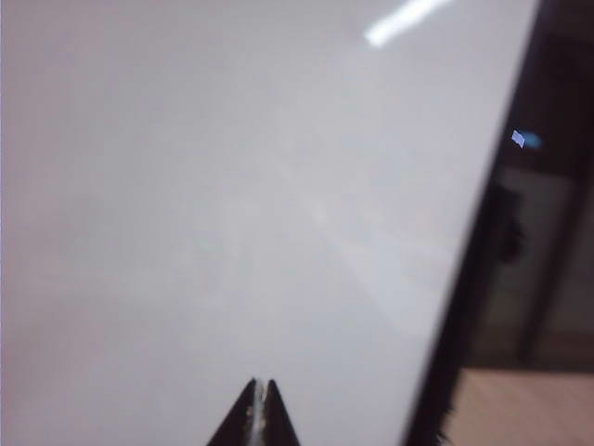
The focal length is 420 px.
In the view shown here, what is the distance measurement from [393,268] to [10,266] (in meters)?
0.348

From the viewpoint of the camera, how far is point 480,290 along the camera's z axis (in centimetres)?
43.2

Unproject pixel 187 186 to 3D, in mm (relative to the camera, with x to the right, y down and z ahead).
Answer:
(-102, -31, 373)

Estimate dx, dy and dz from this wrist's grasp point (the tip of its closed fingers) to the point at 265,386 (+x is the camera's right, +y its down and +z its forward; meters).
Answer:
(-0.028, 0.130, 0.335)

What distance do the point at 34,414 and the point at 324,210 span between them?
0.336m

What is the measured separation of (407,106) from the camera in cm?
38.7

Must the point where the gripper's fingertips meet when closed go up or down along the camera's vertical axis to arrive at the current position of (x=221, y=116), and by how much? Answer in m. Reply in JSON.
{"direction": "up", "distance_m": 0.128}

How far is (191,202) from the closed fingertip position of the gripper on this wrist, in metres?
0.300

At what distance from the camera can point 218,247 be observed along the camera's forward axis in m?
0.390

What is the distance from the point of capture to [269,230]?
0.394 m

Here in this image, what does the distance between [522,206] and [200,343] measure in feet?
6.842

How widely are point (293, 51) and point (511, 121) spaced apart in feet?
0.678

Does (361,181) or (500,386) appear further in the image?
(500,386)

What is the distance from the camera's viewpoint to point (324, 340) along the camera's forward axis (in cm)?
43.0

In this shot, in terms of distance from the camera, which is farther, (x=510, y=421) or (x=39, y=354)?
(x=510, y=421)

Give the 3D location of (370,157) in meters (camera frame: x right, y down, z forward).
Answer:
(0.063, -0.059, 0.391)

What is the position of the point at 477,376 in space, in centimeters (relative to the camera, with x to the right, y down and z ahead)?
(93.8, 83.0, 227.3)

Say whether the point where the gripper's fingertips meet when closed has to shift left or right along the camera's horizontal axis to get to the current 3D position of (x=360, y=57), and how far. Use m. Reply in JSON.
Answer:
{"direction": "right", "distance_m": 0.060}

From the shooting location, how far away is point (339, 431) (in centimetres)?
45.9

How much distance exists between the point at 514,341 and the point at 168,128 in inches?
96.50

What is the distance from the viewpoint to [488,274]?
0.434 metres

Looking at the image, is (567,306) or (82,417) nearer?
(82,417)

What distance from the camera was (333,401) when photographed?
0.449 metres

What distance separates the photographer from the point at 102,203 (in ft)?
1.201

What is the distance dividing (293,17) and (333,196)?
157 mm
